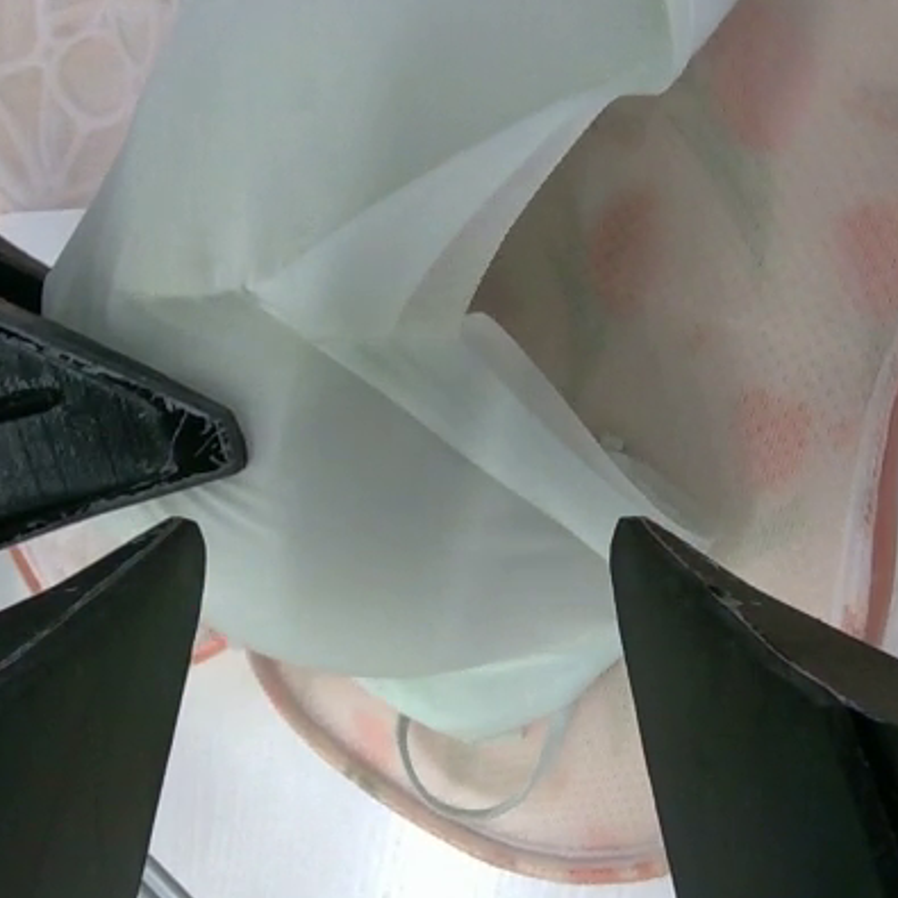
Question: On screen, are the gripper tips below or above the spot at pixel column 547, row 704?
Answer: above

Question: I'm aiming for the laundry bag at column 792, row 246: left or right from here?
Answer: right

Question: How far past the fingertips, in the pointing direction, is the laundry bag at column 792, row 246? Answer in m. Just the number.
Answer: 0.062

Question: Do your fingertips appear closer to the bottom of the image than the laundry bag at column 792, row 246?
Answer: yes

